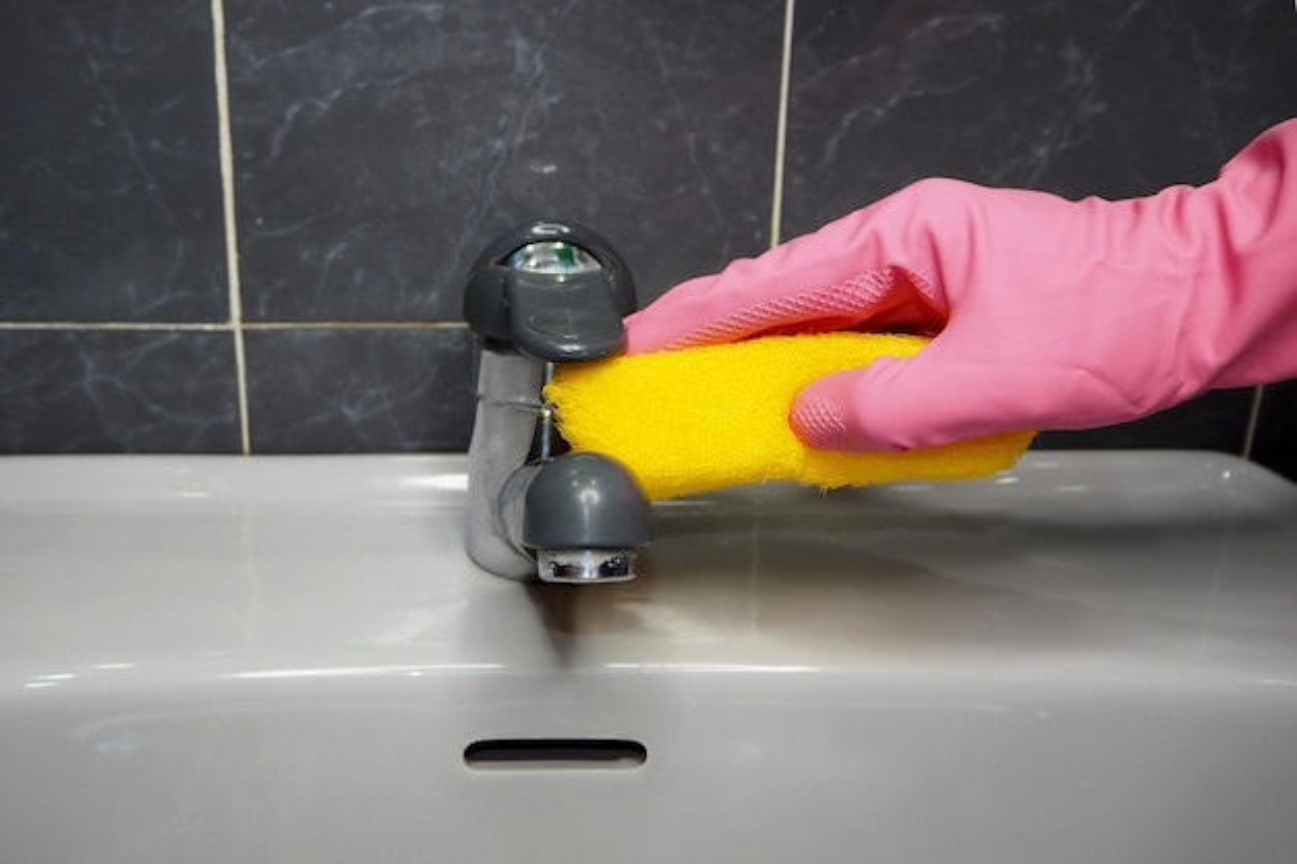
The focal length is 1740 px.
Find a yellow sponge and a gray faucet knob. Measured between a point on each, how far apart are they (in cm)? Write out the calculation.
Yellow sponge: pixel (744, 415), depth ≈ 49.9 cm
Gray faucet knob: pixel (552, 293), depth ≈ 49.8 cm
Offset across the image ≈ 6.5 cm
Depth offset = 49.9 - 49.8 = 0.1 cm
Distance = √(offset across the image² + depth offset²) = √(6.5² + 0.1²) = 6.5 cm
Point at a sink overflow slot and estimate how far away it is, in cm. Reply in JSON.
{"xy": [554, 755], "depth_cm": 51.5}
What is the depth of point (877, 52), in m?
0.599
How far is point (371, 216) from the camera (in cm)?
59.7
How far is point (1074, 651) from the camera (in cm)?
52.2
